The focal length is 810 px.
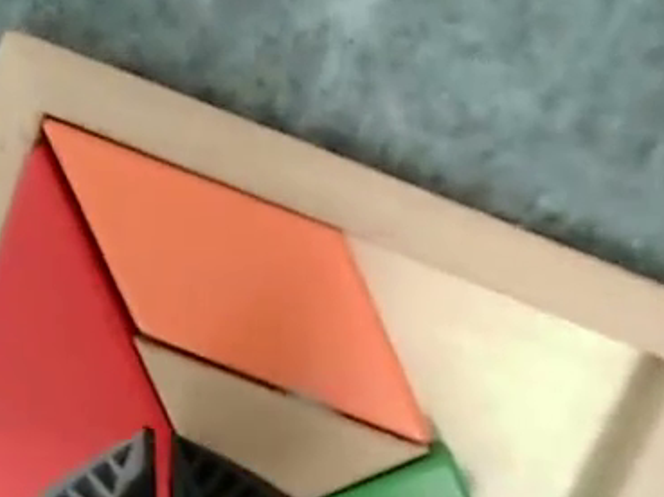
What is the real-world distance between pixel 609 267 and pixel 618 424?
1.01 inches

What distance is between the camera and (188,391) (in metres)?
0.12

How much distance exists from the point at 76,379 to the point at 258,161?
43mm

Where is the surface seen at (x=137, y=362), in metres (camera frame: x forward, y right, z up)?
(0.121, -0.030, -0.017)

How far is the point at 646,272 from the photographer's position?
0.417 feet

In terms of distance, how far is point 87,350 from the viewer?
12.0cm

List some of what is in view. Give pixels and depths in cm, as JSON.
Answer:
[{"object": "orange parallelogram", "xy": [242, 287], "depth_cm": 11.9}, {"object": "red triangle", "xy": [26, 404], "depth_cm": 12.1}]

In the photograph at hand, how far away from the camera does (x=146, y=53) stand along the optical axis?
122mm

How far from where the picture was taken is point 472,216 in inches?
4.65

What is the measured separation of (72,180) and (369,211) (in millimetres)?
44

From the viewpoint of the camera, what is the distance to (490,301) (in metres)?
0.13

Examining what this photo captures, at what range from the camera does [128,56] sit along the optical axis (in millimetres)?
122

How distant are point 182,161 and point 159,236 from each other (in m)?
0.01

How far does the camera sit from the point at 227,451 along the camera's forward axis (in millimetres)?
123

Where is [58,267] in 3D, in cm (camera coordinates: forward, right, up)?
(11.9, -4.1, -0.3)
